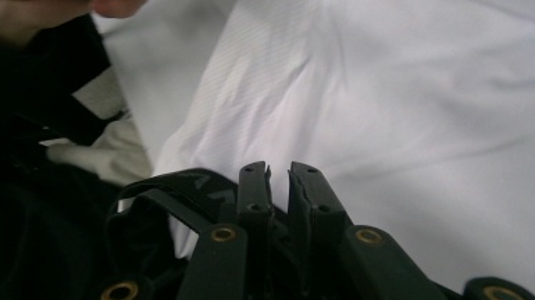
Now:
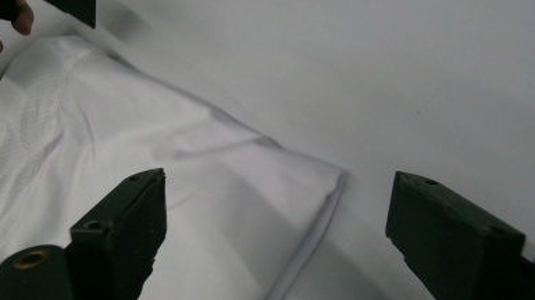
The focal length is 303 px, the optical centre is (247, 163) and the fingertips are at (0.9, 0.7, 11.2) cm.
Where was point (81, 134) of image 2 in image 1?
[331, 58]
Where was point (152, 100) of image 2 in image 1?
[438, 14]
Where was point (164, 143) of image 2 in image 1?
[470, 68]
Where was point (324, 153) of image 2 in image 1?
out of view
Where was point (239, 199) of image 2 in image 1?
out of view
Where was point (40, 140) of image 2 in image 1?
[286, 66]
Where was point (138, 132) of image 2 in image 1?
[412, 56]
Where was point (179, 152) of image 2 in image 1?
[496, 81]
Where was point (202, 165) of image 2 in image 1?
[530, 101]
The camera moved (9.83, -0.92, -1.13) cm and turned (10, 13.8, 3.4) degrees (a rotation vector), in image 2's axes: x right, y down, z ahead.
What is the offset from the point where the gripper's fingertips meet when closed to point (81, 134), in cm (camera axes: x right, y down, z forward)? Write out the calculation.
In image 1: (331, 58)
Lens distortion: small
Without the rotation = (331, 58) rotated by (-10, -13.8, -3.4) degrees = (250, 115)
Shift in x = 250 − 81 = 169 px
Pixels from centre = 250 − 247 = 3 px
Depth = (focal length × move right − pixels from centre × move ahead) / shift = (303 × 9.83 − 3 × (-1.13)) / 169 = (2978.49 − (-3.39)) / 169 = 2981.88 / 169 = 17.6 cm
Right of the camera = (x − centre x) × depth / focal length = (81 − 247) × 17.6 / 303 = -9.6 cm
Down from the camera = (y − centre y) × depth / focal length = (134 − 163) × 17.6 / 303 = -1.7 cm
From the fingertips = (right, down, depth) − fingertips = (-9.6, -1.7, 17.6) − (0.9, 0.7, 11.2) = (-10.5, -2.4, 6.4) cm
If I closed now, would that point be between the fingertips? no
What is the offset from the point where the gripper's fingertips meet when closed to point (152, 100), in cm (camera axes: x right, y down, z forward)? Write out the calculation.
In image 1: (438, 14)
Lens distortion: small
Without the rotation = (438, 14) rotated by (-10, -13.8, -3.4) degrees = (334, 79)
Shift in x = 334 − 152 = 182 px
Pixels from centre = 334 − 247 = 87 px
Depth = (focal length × move right − pixels from centre × move ahead) / shift = (303 × 9.83 − 87 × (-1.13)) / 182 = (2978.49 − (-98.31)) / 182 = 3076.8 / 182 = 16.9 cm
Right of the camera = (x − centre x) × depth / focal length = (152 − 247) × 16.9 / 303 = -5.3 cm
Down from the camera = (y − centre y) × depth / focal length = (100 − 163) × 16.9 / 303 = -3.5 cm
From the fingertips = (right, down, depth) − fingertips = (-5.3, -3.5, 16.9) − (0.9, 0.7, 11.2) = (-6.2, -4.2, 5.7) cm
If I closed now, would that point be between the fingertips? no
